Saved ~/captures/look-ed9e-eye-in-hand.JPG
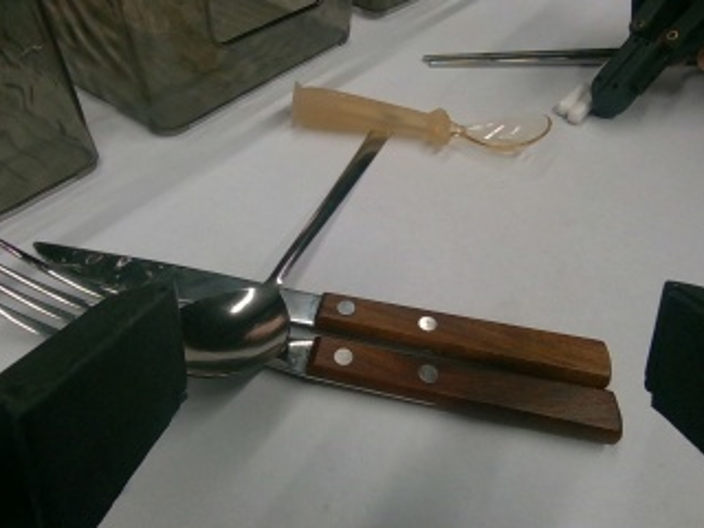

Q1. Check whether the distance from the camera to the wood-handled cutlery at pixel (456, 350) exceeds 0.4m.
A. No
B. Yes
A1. A

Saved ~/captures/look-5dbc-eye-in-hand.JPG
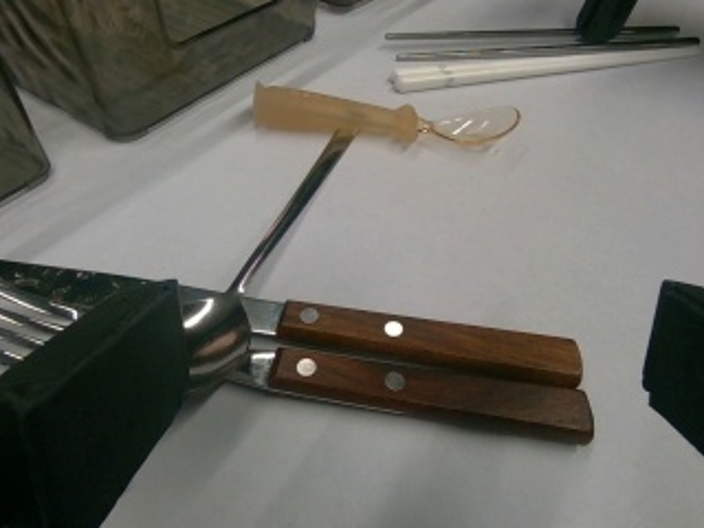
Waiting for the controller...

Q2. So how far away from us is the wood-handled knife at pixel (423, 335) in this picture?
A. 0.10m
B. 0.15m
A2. B

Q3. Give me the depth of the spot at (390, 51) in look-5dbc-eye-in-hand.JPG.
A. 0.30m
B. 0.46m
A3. A

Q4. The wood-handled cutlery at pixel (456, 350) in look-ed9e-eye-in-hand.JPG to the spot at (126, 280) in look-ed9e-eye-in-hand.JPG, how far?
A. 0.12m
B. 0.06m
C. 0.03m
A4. A

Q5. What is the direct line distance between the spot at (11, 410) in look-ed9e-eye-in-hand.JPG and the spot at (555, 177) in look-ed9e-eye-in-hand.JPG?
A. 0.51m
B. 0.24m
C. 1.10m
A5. B

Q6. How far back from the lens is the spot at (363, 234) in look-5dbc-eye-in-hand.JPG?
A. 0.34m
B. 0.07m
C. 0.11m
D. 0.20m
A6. D

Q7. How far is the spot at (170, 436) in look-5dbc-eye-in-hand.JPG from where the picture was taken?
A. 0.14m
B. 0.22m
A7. A

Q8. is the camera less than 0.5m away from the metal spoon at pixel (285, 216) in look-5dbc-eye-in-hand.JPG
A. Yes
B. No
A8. A

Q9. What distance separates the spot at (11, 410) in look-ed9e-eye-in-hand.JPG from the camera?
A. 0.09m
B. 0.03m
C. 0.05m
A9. C

